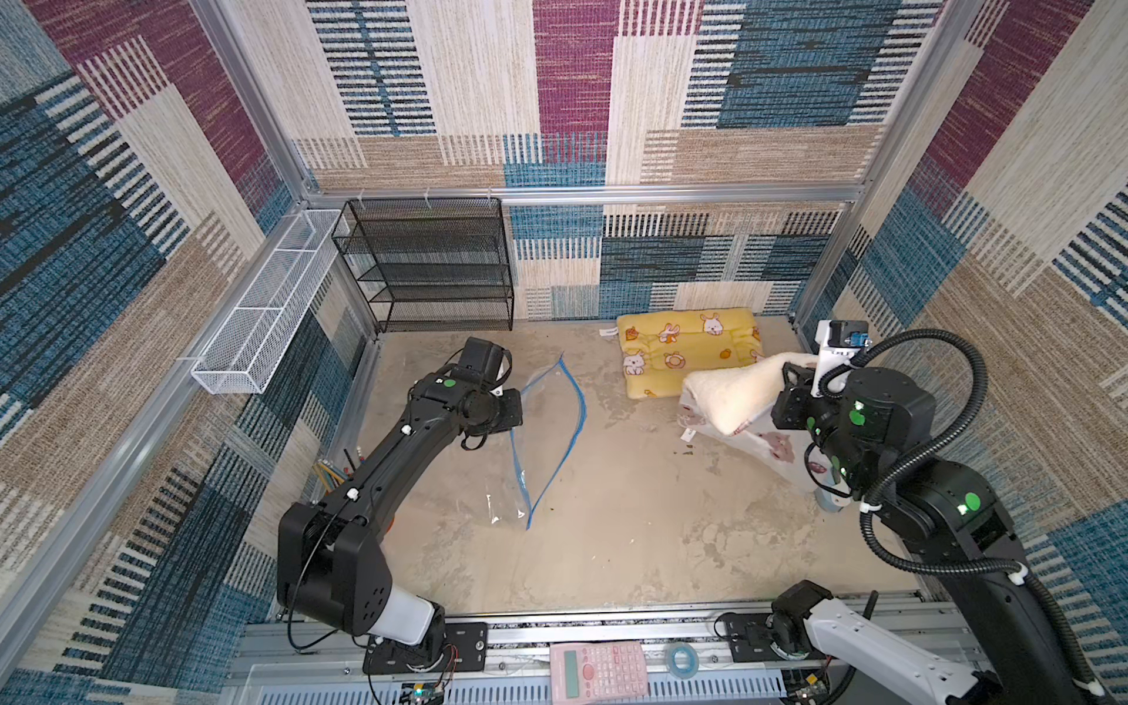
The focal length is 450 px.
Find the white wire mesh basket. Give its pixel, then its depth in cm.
(247, 352), 71.8 cm
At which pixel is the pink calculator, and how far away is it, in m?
(579, 672), 0.715 m
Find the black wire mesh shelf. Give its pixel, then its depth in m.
(423, 265), 1.108 m
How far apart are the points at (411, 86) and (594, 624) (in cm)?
100.7
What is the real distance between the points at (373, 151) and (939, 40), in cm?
102.7
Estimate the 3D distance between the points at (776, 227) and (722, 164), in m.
0.230
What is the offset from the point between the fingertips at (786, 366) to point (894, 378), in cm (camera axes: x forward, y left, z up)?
-20.0, -0.5, -1.1
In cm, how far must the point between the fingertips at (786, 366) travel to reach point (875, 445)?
21.2
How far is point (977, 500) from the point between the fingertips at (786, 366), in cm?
26.7
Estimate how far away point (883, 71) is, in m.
0.799
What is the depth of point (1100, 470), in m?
0.557
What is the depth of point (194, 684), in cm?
66.8
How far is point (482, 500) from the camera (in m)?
0.869
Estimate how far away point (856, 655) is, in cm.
57.1
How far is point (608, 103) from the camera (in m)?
0.827
